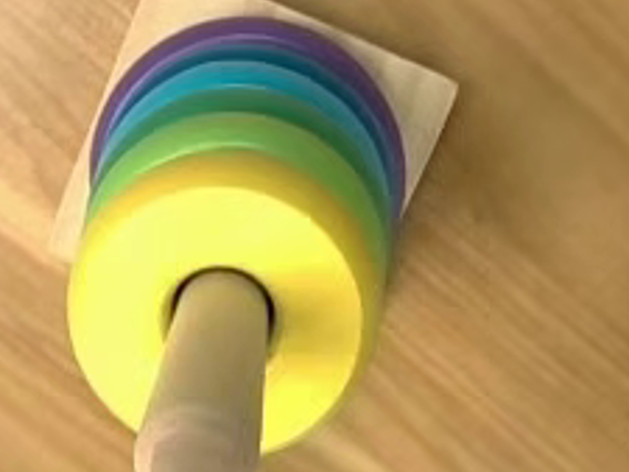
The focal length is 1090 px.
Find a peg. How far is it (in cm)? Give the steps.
Location: (213, 397)
Endpoints: (154, 387), (260, 396)
Size in pixels = sqrt((260 - 154)^2 + (396 - 387)^2) = 106 px
Real size ≈ 1.3 cm
Distance from the camera = focal length * real size / size in pixels = 1090 * 1.3 / 106 = 13.4 cm
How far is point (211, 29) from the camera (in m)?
0.261
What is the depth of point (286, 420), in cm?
17.6
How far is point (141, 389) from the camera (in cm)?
17.3
